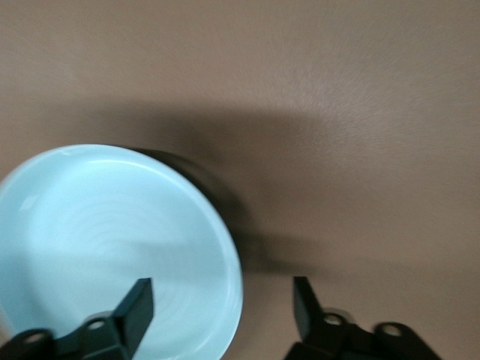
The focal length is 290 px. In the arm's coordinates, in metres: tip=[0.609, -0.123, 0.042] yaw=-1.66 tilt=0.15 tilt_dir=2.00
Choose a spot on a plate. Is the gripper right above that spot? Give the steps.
Plate: at (97, 217)
Going straight down, the gripper lands at: (230, 262)
Offset right in the image: about -0.096 m
Offset up in the image: about 0.027 m
Image right, in the arm's axes = (cos(yaw), sin(yaw)) = (cos(-1.66), sin(-1.66)) = (-0.089, -0.996)
Image up, in the arm's axes = (-sin(yaw), cos(yaw)) = (0.996, -0.089)
Move = offset right * image right + offset up * image up = -0.096 * (-0.089, -0.996) + 0.027 * (0.996, -0.089) = (0.035, 0.093) m
Goal = tip + move = (0.609, -0.123) + (0.035, 0.093) = (0.644, -0.030) m
Length of the move = sqrt(0.035^2 + 0.093^2) = 0.099 m
Lined up (within 0.02 m)? 0.099 >= 0.02, so no
